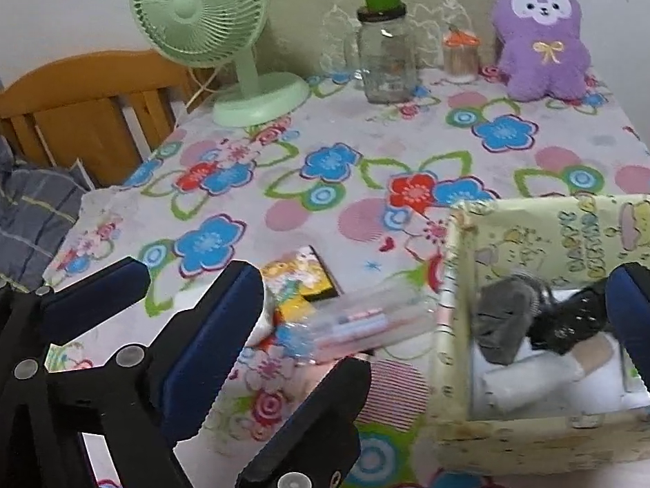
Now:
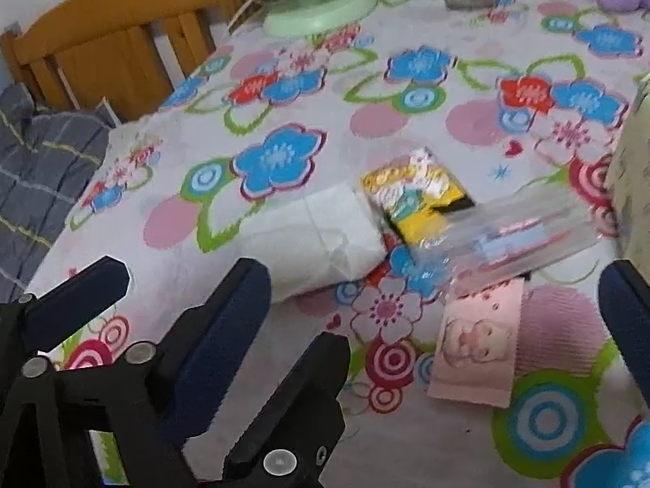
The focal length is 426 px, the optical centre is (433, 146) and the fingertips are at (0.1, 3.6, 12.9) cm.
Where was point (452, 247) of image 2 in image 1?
[313, 328]
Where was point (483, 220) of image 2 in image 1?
[339, 308]
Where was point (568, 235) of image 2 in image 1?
[412, 321]
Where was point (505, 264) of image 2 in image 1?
[351, 342]
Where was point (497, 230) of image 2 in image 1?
[347, 317]
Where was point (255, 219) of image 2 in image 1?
[186, 293]
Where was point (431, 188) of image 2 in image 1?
[307, 279]
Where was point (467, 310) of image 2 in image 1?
[319, 373]
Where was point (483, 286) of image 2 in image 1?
[334, 357]
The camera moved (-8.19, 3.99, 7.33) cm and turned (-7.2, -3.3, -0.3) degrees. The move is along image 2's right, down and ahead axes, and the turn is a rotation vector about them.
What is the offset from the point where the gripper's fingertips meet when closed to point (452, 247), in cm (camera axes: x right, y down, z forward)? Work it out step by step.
In image 1: (313, 328)
Lens distortion: too large to triangulate
Depth by eye ≈ 22.3 cm
Right of the camera = (x − centre x) × depth ÷ focal length = (452 − 433) × 22.3 ÷ 426 = 1.0 cm
Down from the camera = (y − centre y) × depth ÷ focal length = (247 − 146) × 22.3 ÷ 426 = 5.3 cm
From the fingertips = (right, down, depth) − fingertips = (1.0, 5.3, 22.3) − (0.1, 3.6, 12.9) = (0.9, 1.7, 9.4) cm
Between the fingers? no
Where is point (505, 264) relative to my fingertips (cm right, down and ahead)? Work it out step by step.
In image 1: (351, 342)
Lens distortion: too large to triangulate
Depth by eye ≈ 21.7 cm
Right of the camera ≈ 3.8 cm
Down from the camera ≈ 6.2 cm
From the fingertips = (right, down, depth) − fingertips = (3.8, 6.2, 21.7) − (0.1, 3.6, 12.9) = (3.7, 2.6, 8.8) cm
Between the fingers? no
